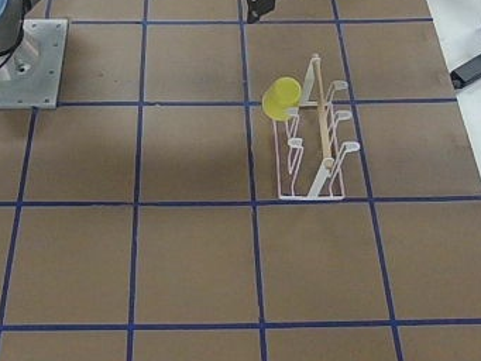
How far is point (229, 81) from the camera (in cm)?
121.2
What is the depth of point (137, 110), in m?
1.17
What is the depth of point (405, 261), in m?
1.00
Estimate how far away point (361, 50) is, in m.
1.25
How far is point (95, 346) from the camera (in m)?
0.93
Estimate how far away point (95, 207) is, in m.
1.06
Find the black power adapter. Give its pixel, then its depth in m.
(477, 65), 1.296 m
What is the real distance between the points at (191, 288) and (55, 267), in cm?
26.4
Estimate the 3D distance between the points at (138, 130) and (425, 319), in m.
0.67
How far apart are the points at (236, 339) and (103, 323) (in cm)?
24.2
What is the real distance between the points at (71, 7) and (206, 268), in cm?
73.9
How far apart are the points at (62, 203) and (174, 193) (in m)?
0.23
